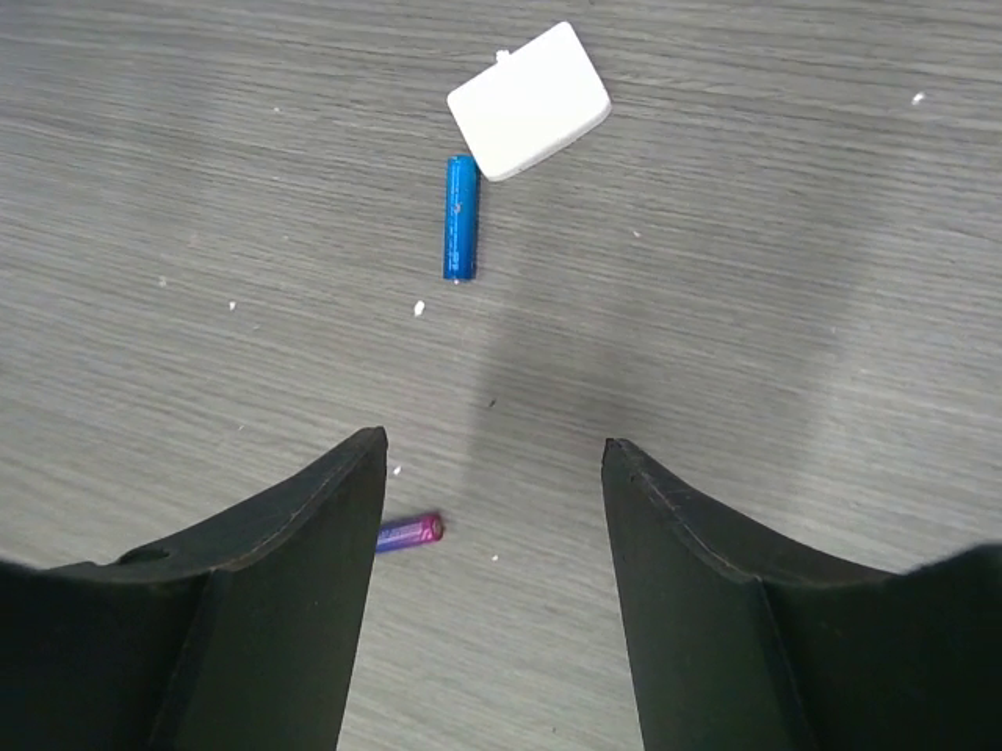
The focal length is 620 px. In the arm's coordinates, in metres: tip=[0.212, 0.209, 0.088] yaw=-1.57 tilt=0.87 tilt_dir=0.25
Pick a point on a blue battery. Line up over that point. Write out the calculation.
Blue battery: pixel (461, 176)
Where the gripper would land: (551, 418)
Offset right in the picture ≈ -0.031 m
Offset up in the picture ≈ 0.084 m
Picture right, in the arm's axes = (cos(yaw), sin(yaw)) = (cos(-1.57), sin(-1.57)) = (0.001, -1.000)
Picture up, in the arm's axes = (-sin(yaw), cos(yaw)) = (1.000, 0.001)
Move = offset right * picture right + offset up * picture up = -0.031 * (0.001, -1.000) + 0.084 * (1.000, 0.001) = (0.084, 0.031) m
New position = tip + move = (0.212, 0.209) + (0.084, 0.031) = (0.296, 0.240) m
Distance to move = sqrt(0.084^2 + 0.031^2) = 0.090 m
Lined up to begin with (within 0.02 m)? 0.090 >= 0.02, so no
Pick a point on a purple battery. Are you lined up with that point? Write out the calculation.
Purple battery: pixel (418, 531)
Where the gripper would land: (551, 418)
Offset right in the picture ≈ -0.048 m
Offset up in the picture ≈ -0.043 m
Picture right, in the arm's axes = (cos(yaw), sin(yaw)) = (cos(-1.57), sin(-1.57)) = (0.001, -1.000)
Picture up, in the arm's axes = (-sin(yaw), cos(yaw)) = (1.000, 0.001)
Move = offset right * picture right + offset up * picture up = -0.048 * (0.001, -1.000) + (-0.043) * (1.000, 0.001) = (-0.043, 0.048) m
New position = tip + move = (0.212, 0.209) + (-0.043, 0.048) = (0.169, 0.257) m
Distance to move = sqrt((-0.043)^2 + 0.048^2) = 0.064 m
Lined up (within 0.02 m)? 0.064 >= 0.02, so no
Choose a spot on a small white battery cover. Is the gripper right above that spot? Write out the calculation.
Small white battery cover: pixel (540, 97)
Where the gripper would land: (551, 418)
Offset right in the picture ≈ -0.003 m
Offset up in the picture ≈ 0.110 m
Picture right, in the arm's axes = (cos(yaw), sin(yaw)) = (cos(-1.57), sin(-1.57)) = (0.001, -1.000)
Picture up, in the arm's axes = (-sin(yaw), cos(yaw)) = (1.000, 0.001)
Move = offset right * picture right + offset up * picture up = -0.003 * (0.001, -1.000) + 0.110 * (1.000, 0.001) = (0.110, 0.003) m
New position = tip + move = (0.212, 0.209) + (0.110, 0.003) = (0.322, 0.212) m
Distance to move = sqrt(0.110^2 + 0.003^2) = 0.110 m
Lined up (within 0.02 m)? 0.110 >= 0.02, so no
